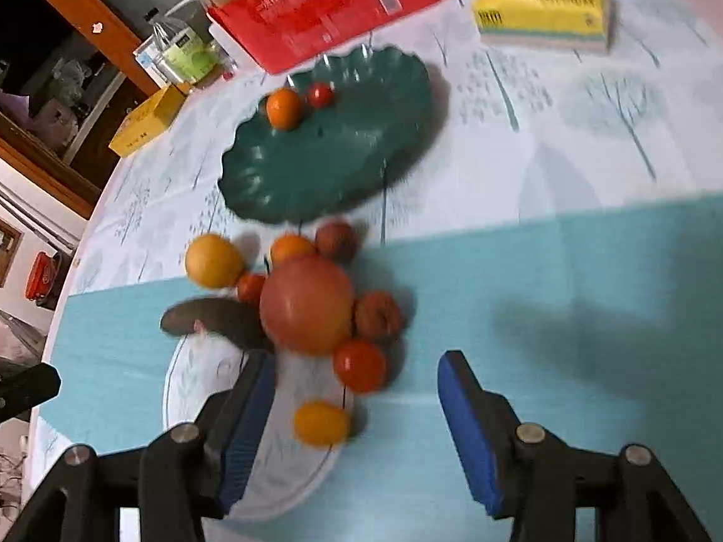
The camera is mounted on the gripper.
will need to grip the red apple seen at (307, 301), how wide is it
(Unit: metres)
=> Roughly 0.059 metres.
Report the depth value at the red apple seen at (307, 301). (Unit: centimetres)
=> 22.4 centimetres.
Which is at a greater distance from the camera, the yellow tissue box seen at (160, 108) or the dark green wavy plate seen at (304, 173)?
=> the yellow tissue box
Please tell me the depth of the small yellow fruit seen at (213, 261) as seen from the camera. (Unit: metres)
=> That's 0.318 metres.
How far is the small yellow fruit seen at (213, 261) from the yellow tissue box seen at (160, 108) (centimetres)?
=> It comes to 49.7 centimetres.
